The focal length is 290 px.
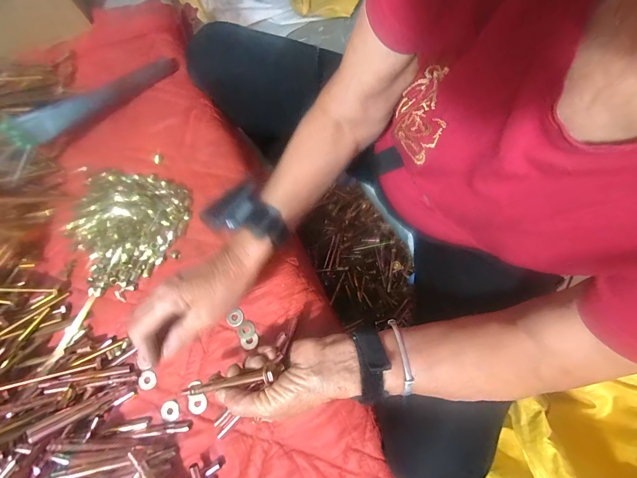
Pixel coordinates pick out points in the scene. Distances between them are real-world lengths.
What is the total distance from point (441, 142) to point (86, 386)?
47.3 cm

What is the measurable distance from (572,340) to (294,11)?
1176 millimetres

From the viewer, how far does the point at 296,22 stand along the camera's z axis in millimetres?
1048

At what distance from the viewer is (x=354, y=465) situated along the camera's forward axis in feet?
1.08

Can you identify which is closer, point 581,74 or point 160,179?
point 581,74

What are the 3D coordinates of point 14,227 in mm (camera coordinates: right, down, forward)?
(-423, -16, 405)

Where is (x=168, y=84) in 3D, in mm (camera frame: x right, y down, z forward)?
(-233, -241, 453)

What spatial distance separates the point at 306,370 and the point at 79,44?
2.064 feet

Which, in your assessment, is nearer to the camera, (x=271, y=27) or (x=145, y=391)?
(x=145, y=391)

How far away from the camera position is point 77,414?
325mm

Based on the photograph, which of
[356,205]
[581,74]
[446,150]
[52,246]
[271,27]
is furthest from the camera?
[271,27]

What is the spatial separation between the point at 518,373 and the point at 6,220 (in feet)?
2.12

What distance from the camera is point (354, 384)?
0.886 ft

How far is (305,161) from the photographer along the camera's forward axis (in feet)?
1.04

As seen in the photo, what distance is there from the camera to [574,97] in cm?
16.8

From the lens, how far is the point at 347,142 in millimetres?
339

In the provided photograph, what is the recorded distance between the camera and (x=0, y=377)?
0.33m

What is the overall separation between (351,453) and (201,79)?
1.685 feet

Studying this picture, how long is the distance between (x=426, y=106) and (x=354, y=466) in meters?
0.38

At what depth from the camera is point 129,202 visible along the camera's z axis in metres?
0.39

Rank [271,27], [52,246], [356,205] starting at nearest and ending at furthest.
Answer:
[52,246] < [356,205] < [271,27]

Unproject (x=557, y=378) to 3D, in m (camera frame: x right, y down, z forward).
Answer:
(0.214, 0.125, 0.261)

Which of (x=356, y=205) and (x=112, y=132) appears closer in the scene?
(x=112, y=132)
